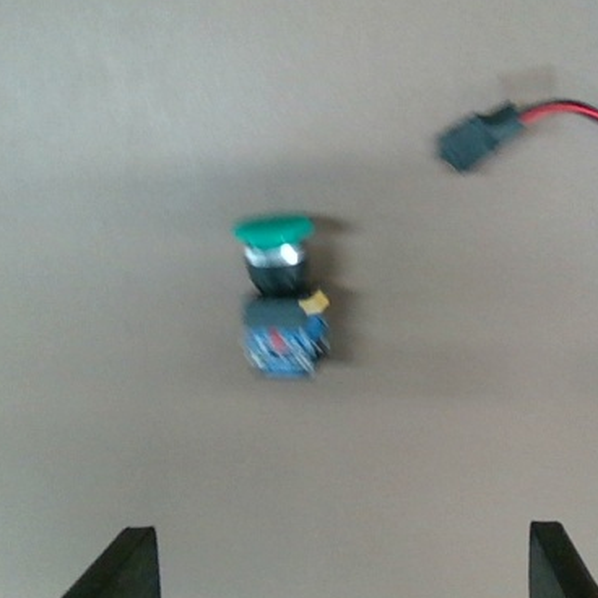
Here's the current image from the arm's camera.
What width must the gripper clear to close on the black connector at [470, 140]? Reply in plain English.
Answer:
Looks like 1.8 cm.
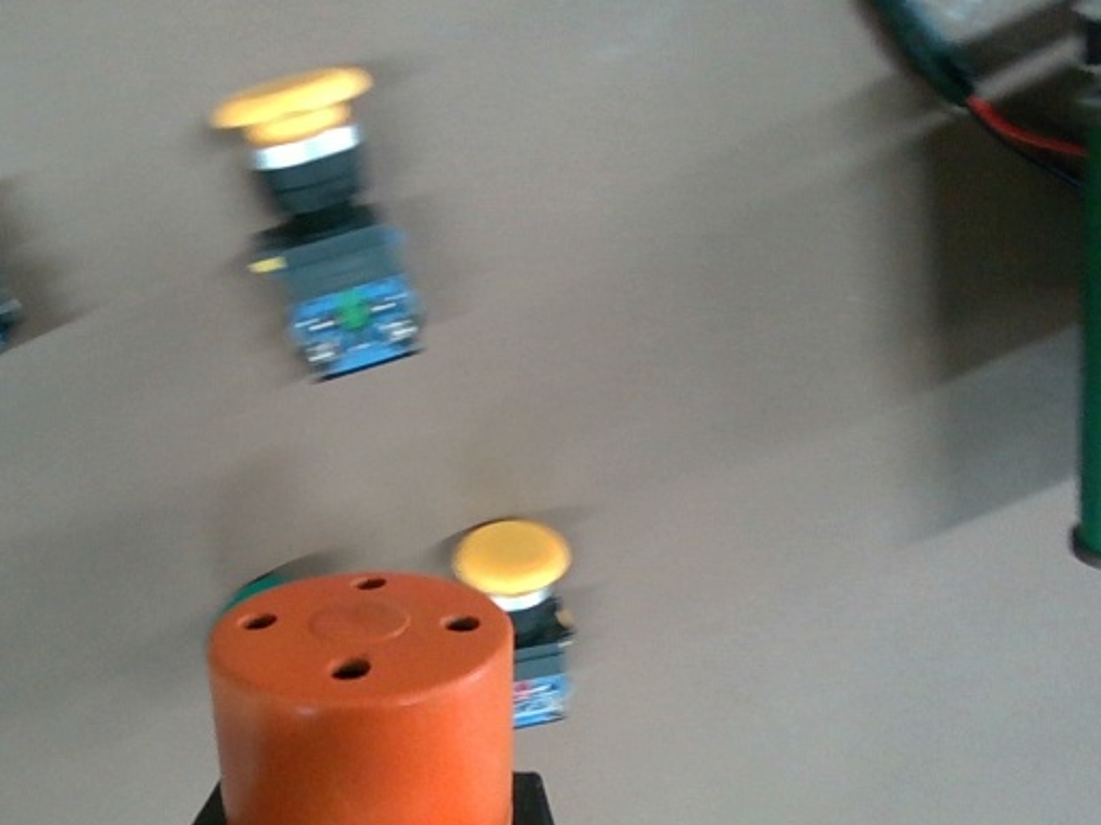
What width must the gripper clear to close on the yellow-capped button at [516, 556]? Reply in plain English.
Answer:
Looks like 4.0 cm.
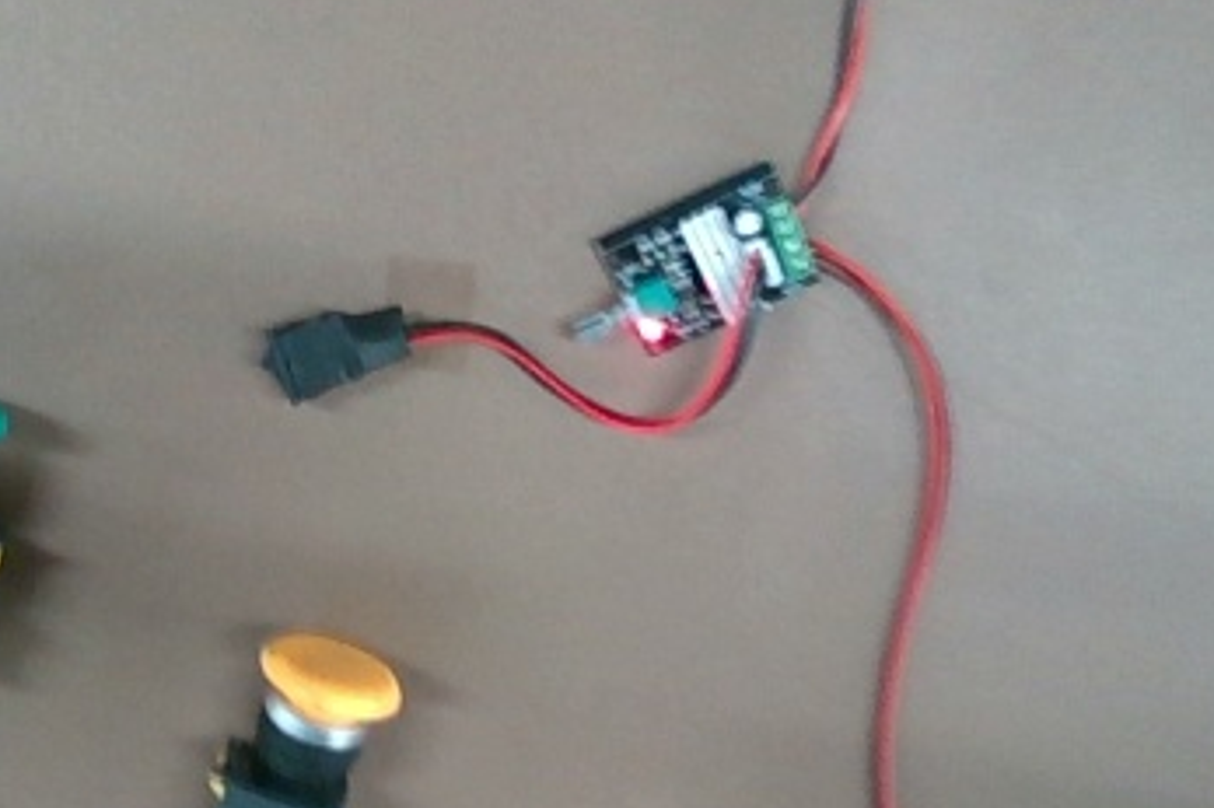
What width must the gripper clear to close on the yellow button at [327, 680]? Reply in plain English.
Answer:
Looks like 3.6 cm.
